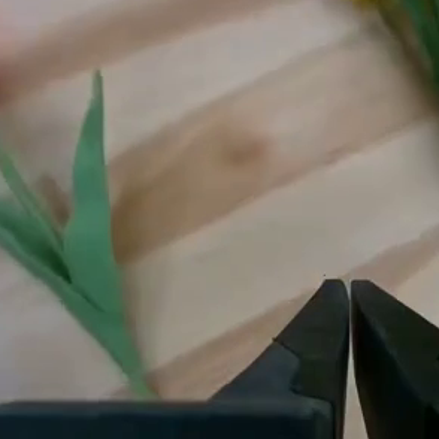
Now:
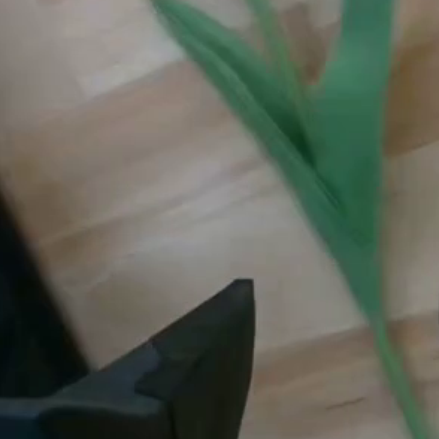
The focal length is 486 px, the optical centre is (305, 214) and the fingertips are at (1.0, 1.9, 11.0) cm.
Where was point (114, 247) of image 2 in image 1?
out of view
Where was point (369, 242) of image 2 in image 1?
[123, 324]
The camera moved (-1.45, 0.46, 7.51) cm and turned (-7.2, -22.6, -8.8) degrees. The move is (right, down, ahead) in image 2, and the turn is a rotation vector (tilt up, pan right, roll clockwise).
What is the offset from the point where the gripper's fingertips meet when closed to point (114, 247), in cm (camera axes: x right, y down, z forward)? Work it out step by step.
Same point in image 1: out of view, so can't triangulate
Estimated depth ≈ 14.7 cm
Right of the camera = (x - centre x) · depth / focal length = (114 - 305) · 14.7 / 486 = -5.8 cm
Down from the camera = (y - centre y) · depth / focal length = (247 - 214) · 14.7 / 486 = 1.0 cm
From the fingertips = (right, down, depth) - fingertips = (-5.8, 1.0, 14.7) - (1.0, 1.9, 11.0) = (-6.8, -0.9, 3.7) cm
Between the fingers? no
